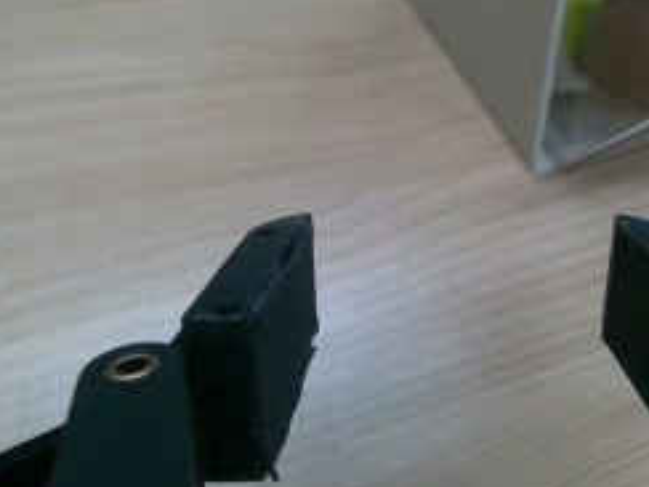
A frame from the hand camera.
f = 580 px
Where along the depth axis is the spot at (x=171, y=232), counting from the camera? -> ~0.189m
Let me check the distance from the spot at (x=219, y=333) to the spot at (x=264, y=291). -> ~0.009m
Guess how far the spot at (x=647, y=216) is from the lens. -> ~0.188m
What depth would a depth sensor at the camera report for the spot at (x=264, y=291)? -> ~0.079m
